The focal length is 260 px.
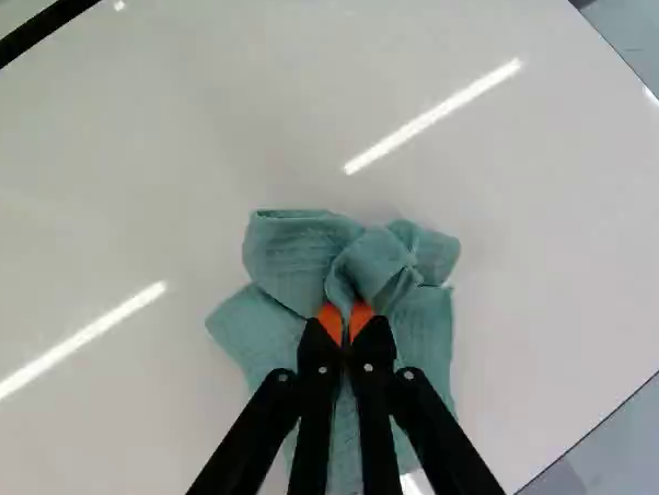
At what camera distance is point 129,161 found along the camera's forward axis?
251mm

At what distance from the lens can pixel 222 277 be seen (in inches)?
8.91

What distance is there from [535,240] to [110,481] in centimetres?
40.1

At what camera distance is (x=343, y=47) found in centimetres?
25.9

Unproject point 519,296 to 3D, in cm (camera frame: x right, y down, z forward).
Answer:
(15.8, 4.0, 20.5)

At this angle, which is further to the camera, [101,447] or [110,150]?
[110,150]

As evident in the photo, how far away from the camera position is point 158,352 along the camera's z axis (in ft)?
0.713

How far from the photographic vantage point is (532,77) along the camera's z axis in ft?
0.787

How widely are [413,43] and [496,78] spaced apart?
0.085m

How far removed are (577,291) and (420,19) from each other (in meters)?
0.290

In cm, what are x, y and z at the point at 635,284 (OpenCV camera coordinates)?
(26.0, 3.1, 19.9)

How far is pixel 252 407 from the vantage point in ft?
0.349

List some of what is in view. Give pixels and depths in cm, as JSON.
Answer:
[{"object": "green towel", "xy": [286, 261], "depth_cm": 16.6}]

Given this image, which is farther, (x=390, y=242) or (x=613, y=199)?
(x=613, y=199)

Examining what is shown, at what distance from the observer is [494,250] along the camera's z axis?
213 mm

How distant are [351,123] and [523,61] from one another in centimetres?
17.5

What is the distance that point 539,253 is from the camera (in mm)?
210

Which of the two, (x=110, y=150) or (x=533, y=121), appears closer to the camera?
(x=533, y=121)
